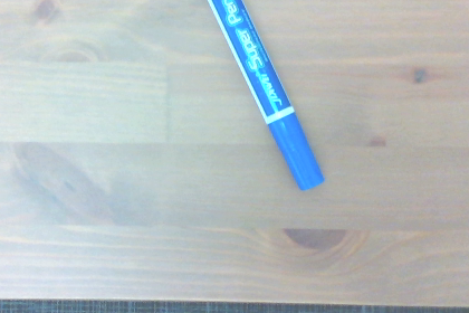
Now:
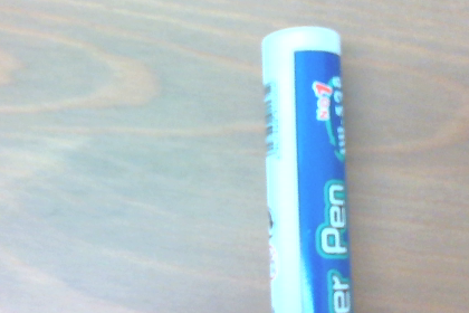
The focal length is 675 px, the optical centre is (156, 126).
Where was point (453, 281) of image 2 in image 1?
[339, 24]
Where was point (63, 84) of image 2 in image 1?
out of view
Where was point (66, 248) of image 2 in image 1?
[169, 33]
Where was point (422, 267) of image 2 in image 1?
[326, 20]
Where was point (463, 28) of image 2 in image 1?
out of view
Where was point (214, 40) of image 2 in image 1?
out of view
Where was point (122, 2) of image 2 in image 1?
out of view
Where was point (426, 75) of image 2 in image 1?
out of view
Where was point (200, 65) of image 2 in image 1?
out of view
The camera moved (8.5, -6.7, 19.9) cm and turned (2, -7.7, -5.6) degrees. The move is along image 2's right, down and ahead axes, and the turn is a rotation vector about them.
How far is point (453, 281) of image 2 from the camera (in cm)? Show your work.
Same point in image 1: (339, 24)
Lens distortion: small
With the camera's turn undone = (339, 24) rotated by (-2, 7.7, 5.6) degrees = (448, 67)
Shift in y = 67 - 281 = -214 px
Pixels from centre = 67 - 126 = -59 px
Depth = (focal length × move down - pixels from centre × move ahead) / shift = (675 × (-6.7) - (-59) × 19.9) / (-214) = (-4522.5 - (-1174.1)) / (-214) = -3348.4 / (-214) = 15.6 cm
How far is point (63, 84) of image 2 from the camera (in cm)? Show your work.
Same point in image 1: out of view, so can't triangulate
Depth by eye ≈ 17.9 cm
